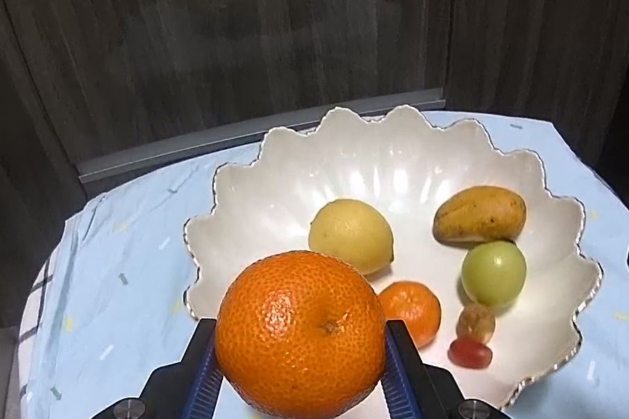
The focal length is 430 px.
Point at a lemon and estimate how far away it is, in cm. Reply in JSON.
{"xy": [349, 230], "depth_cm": 29.3}
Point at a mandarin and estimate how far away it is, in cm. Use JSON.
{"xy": [299, 340], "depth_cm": 9.6}
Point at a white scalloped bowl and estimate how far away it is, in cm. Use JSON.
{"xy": [403, 165], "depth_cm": 37.4}
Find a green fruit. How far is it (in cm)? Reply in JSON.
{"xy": [492, 275], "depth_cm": 26.6}
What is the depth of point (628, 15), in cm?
54.5
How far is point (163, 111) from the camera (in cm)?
55.5
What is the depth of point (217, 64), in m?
0.530
